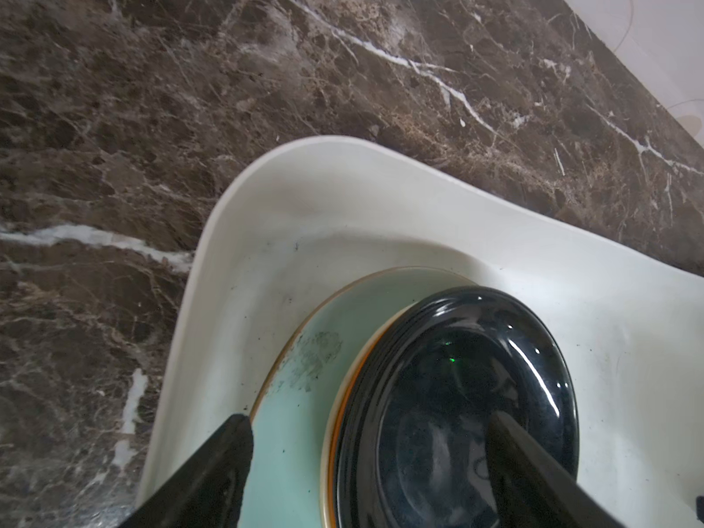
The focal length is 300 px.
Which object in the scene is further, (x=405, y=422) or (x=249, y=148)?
(x=249, y=148)

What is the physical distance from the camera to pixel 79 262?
5.58 inches

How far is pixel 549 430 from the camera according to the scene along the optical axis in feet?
0.510

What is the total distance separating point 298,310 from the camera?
0.171 meters

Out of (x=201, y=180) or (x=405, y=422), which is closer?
(x=405, y=422)

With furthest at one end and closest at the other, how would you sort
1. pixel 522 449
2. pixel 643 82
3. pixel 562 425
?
pixel 643 82
pixel 562 425
pixel 522 449

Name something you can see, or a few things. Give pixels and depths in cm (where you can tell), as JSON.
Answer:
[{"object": "teal flower plate", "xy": [290, 412]}, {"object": "black orange-rimmed plate", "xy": [451, 388], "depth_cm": 15.3}]

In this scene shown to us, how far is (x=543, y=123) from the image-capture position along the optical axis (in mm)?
276

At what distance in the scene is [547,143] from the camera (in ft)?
0.899

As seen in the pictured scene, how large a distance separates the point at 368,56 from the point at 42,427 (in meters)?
0.261

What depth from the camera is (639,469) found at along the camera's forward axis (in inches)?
9.34

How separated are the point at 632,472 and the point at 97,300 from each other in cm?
39.7

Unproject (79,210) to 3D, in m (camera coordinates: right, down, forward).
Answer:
(-0.125, -0.023, 0.144)

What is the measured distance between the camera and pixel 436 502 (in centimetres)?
14.2

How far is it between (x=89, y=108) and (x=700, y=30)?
577 mm

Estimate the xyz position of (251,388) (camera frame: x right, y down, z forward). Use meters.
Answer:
(-0.051, 0.060, 0.157)

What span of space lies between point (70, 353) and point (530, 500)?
0.588 feet

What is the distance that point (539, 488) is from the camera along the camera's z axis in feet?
0.210
